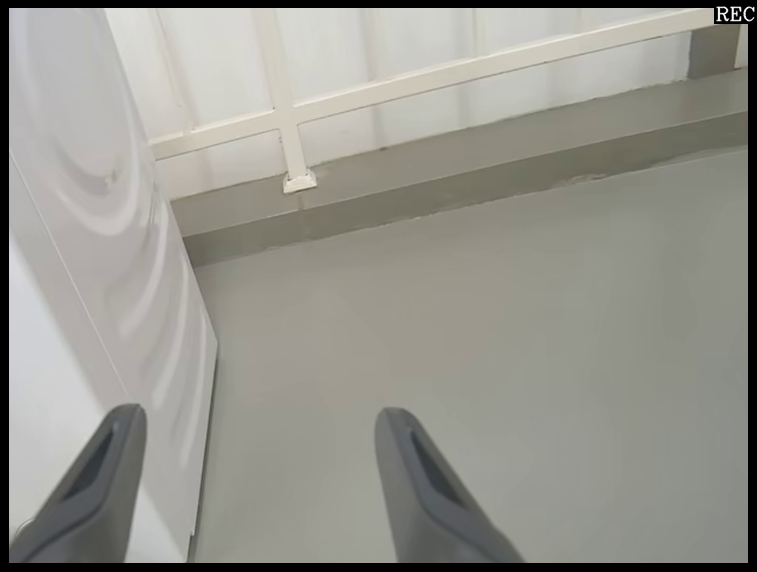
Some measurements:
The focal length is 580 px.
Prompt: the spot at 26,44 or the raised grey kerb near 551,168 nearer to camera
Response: spot at 26,44

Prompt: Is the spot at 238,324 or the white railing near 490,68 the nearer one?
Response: spot at 238,324

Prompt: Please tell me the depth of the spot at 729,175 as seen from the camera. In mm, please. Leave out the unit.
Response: 1104

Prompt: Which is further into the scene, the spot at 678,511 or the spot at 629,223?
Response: spot at 629,223

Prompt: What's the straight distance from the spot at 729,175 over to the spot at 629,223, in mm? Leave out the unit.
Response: 211

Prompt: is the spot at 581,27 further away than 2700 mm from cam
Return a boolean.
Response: false

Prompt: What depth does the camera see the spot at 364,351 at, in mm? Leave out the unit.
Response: 840

